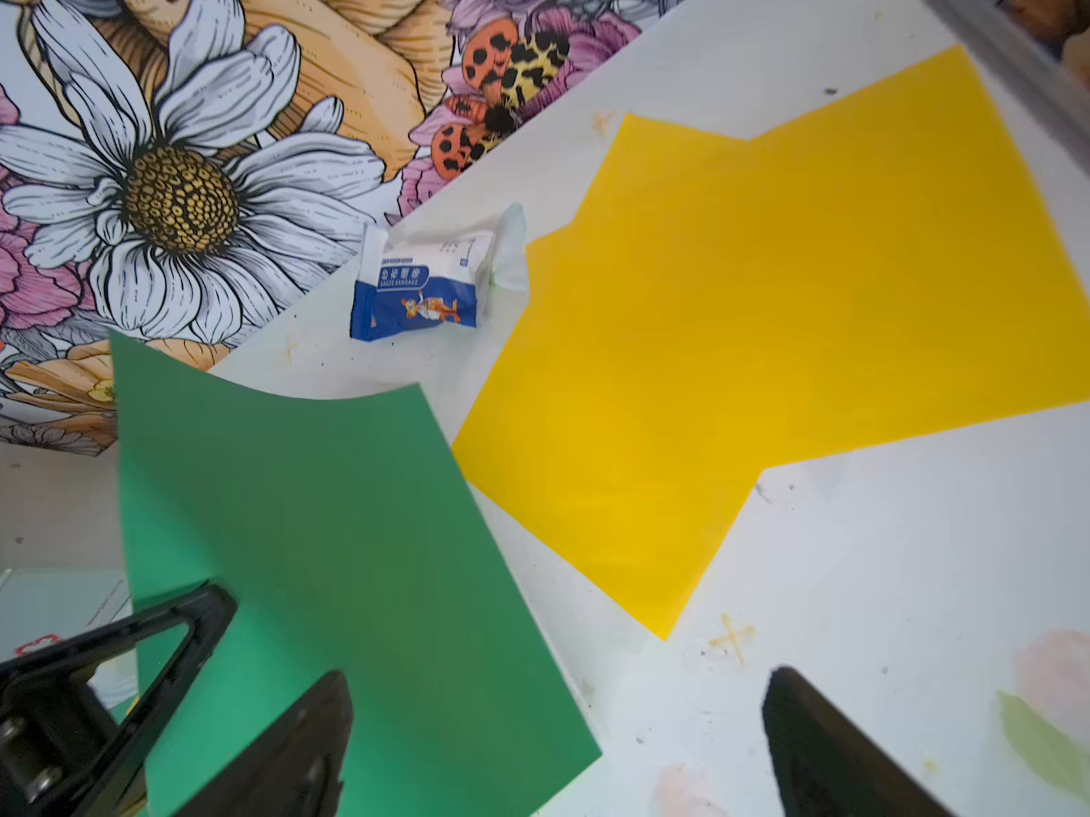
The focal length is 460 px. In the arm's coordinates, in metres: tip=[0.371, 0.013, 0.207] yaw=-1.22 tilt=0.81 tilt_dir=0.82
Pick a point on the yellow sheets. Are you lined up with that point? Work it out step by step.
Yellow sheets: pixel (800, 318)
Spot straight below the gripper: (706, 596)
Gap right in the picture ≈ 0.065 m
Gap up in the picture ≈ 0.154 m
Picture right, in the arm's axes = (cos(yaw), sin(yaw)) = (cos(-1.22), sin(-1.22)) = (0.344, -0.939)
Picture up, in the arm's axes = (-sin(yaw), cos(yaw)) = (0.939, 0.344)
Move = gap right × picture right + gap up × picture up = 0.065 × (0.344, -0.939) + 0.154 × (0.939, 0.344) = (0.167, -0.008) m
Goal = tip + move = (0.371, 0.013) + (0.167, -0.008) = (0.538, 0.005) m
Length of the move = √(0.167² + (-0.008)²) = 0.167 m
Lined up (within 0.02 m)? 0.167 ≥ 0.02, so no
